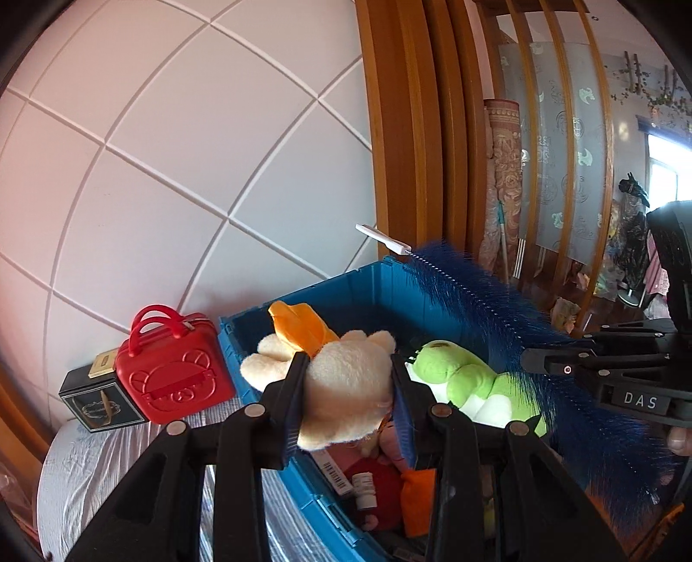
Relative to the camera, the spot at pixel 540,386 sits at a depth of 14.4 centimeters.
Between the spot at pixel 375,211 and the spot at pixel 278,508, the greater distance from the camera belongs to the spot at pixel 375,211.
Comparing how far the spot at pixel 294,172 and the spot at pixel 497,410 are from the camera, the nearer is the spot at pixel 497,410.
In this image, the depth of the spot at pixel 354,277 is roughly 59.5 centimeters.
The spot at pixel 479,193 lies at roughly 87.2 centimeters from the camera.
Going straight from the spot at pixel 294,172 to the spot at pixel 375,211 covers 31.0 centimeters.
